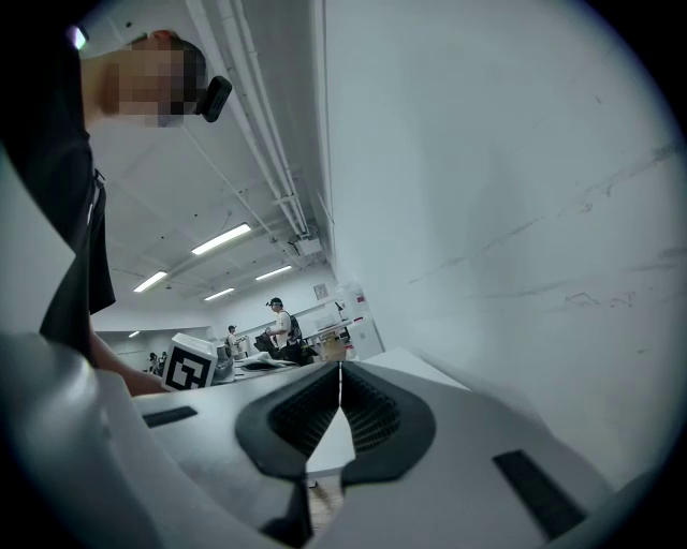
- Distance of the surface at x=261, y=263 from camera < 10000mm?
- Yes
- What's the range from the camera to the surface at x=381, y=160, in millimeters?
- About 493mm
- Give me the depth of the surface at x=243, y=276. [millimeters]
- About 4100mm
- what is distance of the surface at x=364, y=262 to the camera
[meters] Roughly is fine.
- About 1.23m
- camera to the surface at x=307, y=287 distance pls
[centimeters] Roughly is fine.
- About 425cm
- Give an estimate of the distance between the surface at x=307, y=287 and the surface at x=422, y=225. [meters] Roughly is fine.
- About 4.02m
